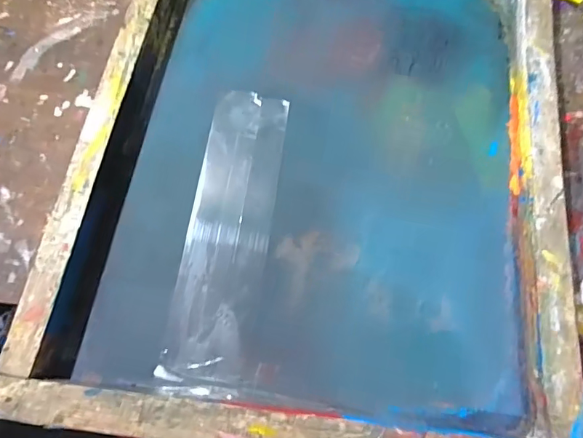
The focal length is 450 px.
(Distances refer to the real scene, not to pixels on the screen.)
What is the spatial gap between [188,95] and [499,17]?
372 mm

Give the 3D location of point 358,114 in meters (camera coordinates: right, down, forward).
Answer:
(0.074, -0.112, 0.471)

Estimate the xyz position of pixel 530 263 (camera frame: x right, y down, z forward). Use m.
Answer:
(0.214, 0.039, 0.385)

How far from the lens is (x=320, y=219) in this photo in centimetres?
43.4

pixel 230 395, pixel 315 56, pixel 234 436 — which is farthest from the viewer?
pixel 315 56

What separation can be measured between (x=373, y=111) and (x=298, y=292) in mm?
209

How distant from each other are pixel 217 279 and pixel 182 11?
0.330 metres

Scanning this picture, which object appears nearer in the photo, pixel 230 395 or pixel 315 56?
pixel 230 395

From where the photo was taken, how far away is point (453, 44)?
19.50 inches

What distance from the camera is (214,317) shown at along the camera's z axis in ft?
1.350

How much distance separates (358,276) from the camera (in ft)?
1.357

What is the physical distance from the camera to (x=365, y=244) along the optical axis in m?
0.422

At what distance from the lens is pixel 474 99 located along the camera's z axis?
47.2cm

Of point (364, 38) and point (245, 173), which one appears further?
point (364, 38)

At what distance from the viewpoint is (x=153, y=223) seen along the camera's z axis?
0.440m

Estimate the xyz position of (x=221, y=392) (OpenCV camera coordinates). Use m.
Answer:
(-0.057, 0.145, 0.383)

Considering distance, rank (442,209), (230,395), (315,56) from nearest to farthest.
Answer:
(230,395) < (442,209) < (315,56)

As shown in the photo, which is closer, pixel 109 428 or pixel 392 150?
pixel 109 428

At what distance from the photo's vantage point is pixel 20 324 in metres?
0.378

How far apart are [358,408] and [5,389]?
277mm

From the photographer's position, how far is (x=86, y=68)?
514 mm

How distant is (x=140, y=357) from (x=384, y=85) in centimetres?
36.5

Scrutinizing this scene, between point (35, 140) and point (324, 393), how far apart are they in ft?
1.278
